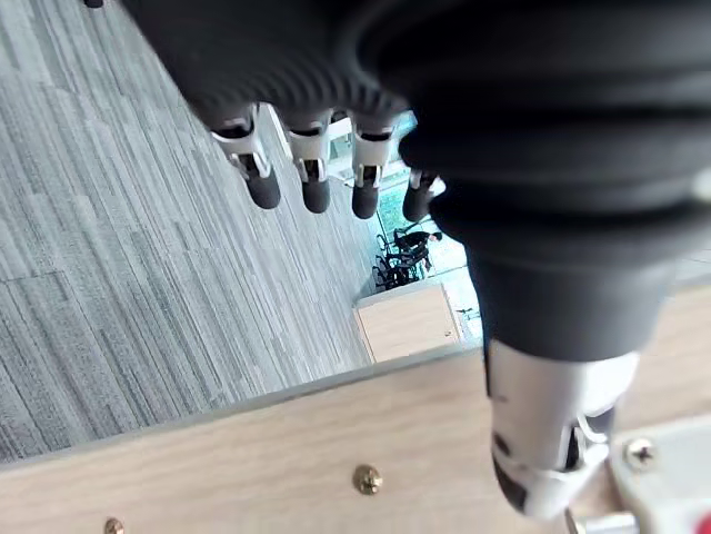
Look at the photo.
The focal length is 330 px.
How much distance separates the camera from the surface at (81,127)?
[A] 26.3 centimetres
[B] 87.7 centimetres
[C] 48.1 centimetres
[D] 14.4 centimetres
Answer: B
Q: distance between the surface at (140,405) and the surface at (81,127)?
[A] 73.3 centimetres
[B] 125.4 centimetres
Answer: A
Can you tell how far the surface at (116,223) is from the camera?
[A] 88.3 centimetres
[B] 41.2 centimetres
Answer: A
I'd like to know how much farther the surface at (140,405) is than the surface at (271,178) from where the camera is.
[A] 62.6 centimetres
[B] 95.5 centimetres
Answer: A
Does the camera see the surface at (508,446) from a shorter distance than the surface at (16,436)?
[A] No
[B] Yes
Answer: B
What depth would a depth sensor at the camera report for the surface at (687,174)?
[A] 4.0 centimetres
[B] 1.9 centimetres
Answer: A
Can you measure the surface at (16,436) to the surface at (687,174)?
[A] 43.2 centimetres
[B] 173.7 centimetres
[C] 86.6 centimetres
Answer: C
